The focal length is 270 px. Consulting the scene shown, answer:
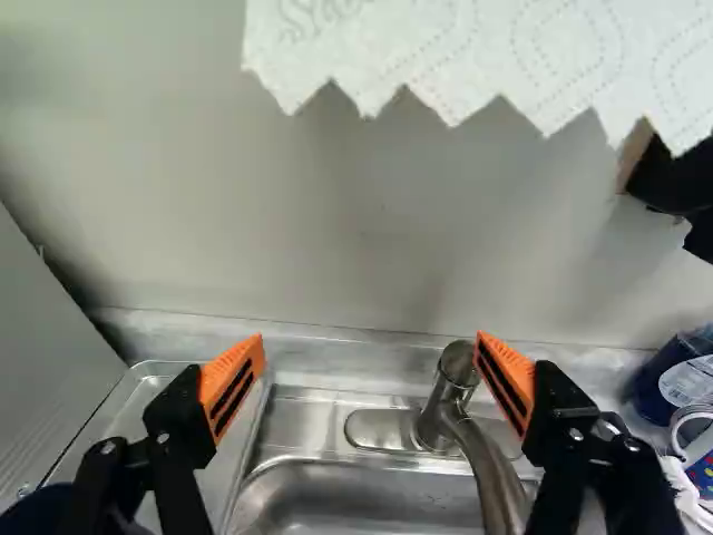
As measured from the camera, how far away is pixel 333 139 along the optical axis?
262 millimetres

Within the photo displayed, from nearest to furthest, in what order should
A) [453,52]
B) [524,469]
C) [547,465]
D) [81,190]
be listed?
[453,52], [547,465], [81,190], [524,469]

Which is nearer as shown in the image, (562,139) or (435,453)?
(562,139)

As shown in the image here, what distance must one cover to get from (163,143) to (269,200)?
0.382 ft

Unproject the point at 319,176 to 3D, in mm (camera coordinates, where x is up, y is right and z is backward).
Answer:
(110, -52, -285)

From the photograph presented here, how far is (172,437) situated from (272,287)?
29.5 cm

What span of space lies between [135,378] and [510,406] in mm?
542

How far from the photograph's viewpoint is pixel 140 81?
9.42 inches

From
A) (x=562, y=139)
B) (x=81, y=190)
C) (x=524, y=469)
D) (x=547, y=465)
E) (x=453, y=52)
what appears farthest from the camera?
(x=524, y=469)

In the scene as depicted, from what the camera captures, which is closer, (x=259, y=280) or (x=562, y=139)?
(x=562, y=139)

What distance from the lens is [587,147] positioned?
254 mm

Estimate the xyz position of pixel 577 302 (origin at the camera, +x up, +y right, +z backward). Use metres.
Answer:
(-0.033, 0.296, -0.374)

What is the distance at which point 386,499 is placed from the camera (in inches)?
16.15

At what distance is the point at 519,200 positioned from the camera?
0.289 m

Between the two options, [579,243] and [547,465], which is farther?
[579,243]

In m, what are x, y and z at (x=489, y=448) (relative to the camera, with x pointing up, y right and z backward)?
(-0.136, 0.097, -0.212)

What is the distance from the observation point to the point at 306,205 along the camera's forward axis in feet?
1.004

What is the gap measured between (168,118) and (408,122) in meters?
0.235

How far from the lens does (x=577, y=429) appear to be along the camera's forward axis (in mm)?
107

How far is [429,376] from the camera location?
17.52 inches

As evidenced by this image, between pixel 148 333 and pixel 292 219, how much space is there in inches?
12.66

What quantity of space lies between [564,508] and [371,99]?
133 mm

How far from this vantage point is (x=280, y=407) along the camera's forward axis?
1.370 feet
